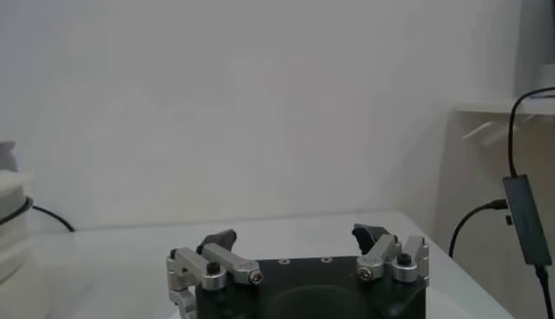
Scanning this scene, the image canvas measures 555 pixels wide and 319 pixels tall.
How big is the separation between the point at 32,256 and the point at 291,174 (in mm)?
430

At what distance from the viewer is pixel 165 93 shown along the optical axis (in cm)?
58.3

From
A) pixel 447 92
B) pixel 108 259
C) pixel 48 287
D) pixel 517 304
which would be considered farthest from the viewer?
pixel 517 304

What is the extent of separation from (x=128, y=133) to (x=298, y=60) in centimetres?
37.7

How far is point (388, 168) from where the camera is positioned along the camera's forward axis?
1.993 ft

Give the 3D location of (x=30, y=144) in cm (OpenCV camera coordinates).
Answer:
(-51.8, -3.2, 60.7)

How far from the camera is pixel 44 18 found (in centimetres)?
55.8

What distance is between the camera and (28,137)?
60.4cm

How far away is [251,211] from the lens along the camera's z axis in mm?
635

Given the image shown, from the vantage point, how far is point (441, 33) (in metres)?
0.55

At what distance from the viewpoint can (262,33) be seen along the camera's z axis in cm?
55.6

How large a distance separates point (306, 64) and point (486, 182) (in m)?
0.44

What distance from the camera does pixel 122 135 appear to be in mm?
602

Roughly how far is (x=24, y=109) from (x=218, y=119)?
1.301 feet

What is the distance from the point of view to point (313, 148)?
1.976 ft

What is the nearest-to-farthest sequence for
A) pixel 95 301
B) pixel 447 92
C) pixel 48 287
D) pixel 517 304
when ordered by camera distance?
pixel 95 301
pixel 48 287
pixel 447 92
pixel 517 304

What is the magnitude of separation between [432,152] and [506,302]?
1.268 feet

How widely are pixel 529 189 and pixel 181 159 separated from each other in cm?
59.0

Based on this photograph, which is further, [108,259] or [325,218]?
[325,218]

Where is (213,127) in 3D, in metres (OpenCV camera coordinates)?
(-0.131, -0.065, 0.597)

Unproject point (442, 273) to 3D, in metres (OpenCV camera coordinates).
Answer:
(0.224, 0.155, 0.386)

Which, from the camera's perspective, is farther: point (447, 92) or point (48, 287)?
point (447, 92)

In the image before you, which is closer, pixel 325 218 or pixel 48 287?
pixel 48 287
